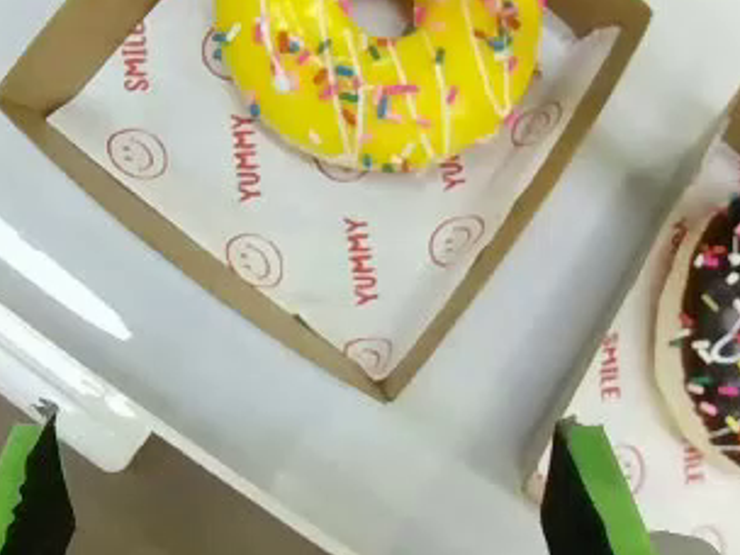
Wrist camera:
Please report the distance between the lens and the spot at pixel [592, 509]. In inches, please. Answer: 4.6 in, roughly.
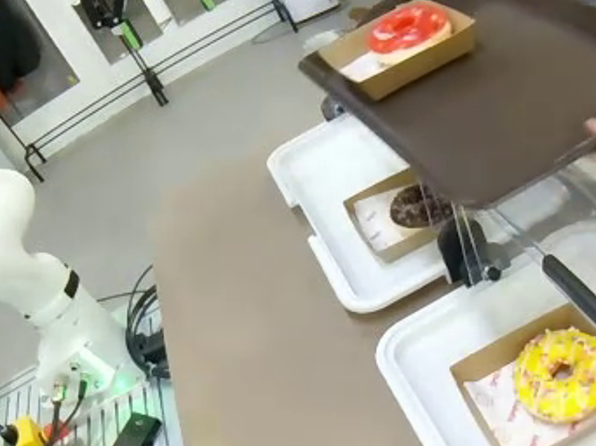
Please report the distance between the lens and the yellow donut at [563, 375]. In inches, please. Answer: 21.0 in, roughly.
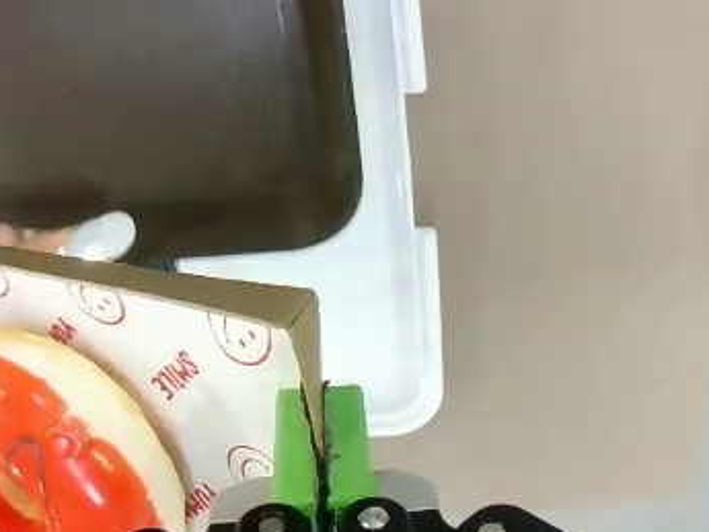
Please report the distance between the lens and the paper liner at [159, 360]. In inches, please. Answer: 6.3 in, roughly.
